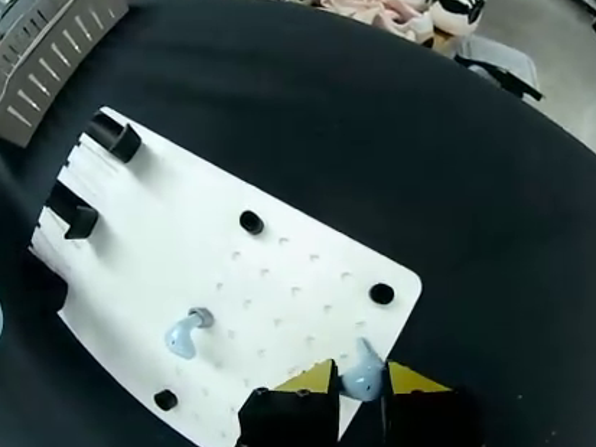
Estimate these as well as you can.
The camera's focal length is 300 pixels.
Prompt: Along the viewing direction, how far away is the point at (130, 105) (mm)? Digits only.
Response: 226

Prompt: Along the viewing direction, how far away is the point at (397, 120) (mm)? Digits only.
Response: 189

Prompt: The point at (349, 111) or the point at (462, 273): which one is farther away from the camera?
Response: point at (349, 111)

Prompt: Tell me the distance between the camera and the point at (593, 351). (in mm) Digits only.
Response: 126

